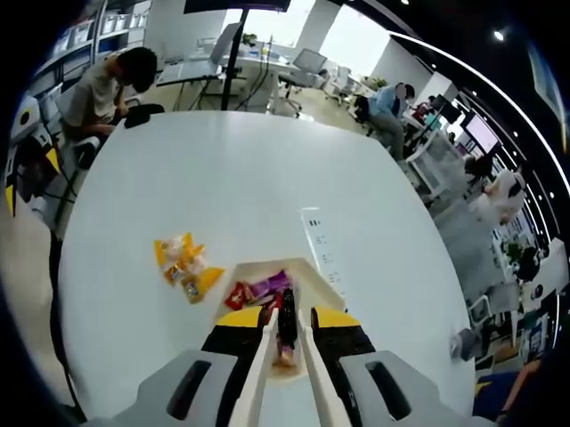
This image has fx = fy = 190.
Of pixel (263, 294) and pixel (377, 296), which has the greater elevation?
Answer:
pixel (263, 294)
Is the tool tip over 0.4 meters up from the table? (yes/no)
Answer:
no
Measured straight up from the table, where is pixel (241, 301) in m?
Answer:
0.020
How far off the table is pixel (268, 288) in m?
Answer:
0.025
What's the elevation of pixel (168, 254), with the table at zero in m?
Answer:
0.020
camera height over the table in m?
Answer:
0.310
